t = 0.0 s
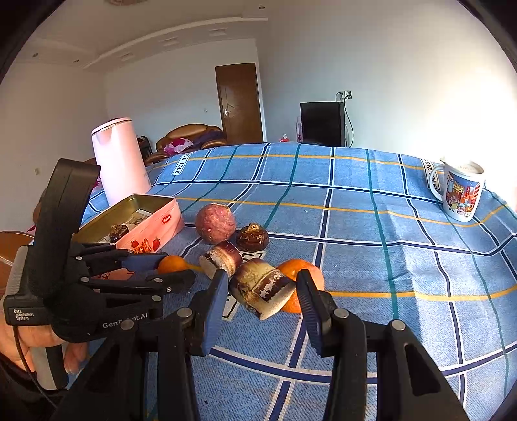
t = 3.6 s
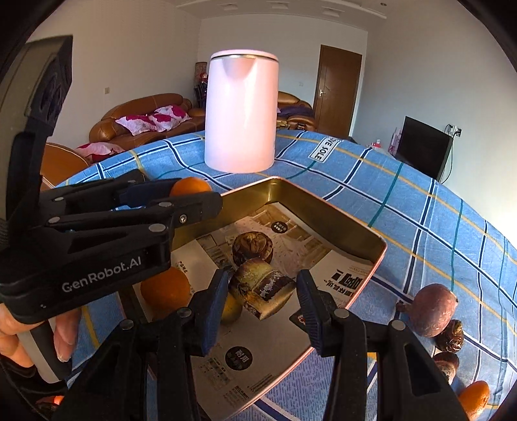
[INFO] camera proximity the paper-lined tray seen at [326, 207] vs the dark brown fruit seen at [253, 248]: the dark brown fruit
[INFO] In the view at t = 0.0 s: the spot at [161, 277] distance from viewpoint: 14.6 centimeters
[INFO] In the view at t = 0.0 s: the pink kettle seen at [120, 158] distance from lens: 37.5 centimeters
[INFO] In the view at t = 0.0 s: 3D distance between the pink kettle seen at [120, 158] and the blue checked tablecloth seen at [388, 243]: 55.4 centimeters
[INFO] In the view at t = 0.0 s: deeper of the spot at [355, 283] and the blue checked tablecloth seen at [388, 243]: the blue checked tablecloth seen at [388, 243]
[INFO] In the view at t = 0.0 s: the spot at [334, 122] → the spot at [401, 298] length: 163.8 centimeters
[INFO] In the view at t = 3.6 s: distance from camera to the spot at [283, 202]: 24.4 centimeters
